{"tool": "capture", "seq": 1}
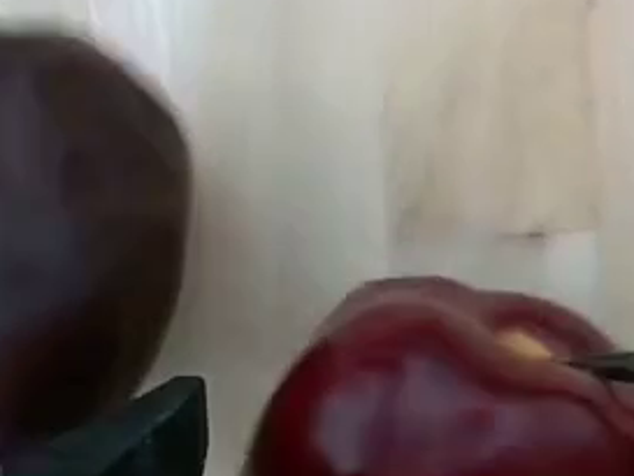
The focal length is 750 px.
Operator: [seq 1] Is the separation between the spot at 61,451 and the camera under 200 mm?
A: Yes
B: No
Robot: A
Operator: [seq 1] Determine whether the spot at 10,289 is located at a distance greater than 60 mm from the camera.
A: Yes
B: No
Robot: A
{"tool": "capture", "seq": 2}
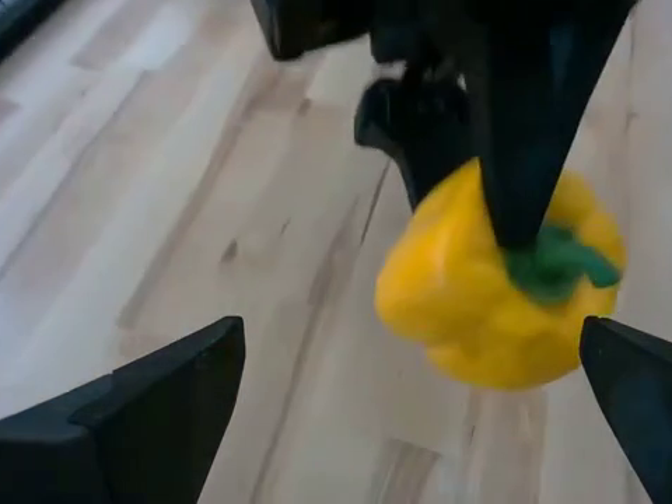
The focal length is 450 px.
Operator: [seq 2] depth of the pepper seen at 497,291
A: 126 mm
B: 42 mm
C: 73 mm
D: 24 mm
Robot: A
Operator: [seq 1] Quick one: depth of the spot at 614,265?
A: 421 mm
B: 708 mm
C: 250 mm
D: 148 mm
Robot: D
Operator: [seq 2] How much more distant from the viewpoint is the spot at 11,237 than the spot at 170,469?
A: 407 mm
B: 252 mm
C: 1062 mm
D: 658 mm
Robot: B
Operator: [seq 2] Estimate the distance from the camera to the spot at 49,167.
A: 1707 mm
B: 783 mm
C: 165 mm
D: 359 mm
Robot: D
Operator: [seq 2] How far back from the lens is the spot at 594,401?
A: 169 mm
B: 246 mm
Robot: B
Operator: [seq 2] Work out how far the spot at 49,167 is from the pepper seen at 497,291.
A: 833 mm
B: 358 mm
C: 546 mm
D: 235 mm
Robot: B
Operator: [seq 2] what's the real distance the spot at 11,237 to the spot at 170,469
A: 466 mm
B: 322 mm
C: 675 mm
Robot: B
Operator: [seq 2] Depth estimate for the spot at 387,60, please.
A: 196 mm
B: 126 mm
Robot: A
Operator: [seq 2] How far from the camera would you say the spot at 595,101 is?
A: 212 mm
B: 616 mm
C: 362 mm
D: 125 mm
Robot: C
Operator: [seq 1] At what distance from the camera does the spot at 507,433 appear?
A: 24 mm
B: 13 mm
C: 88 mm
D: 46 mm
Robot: C
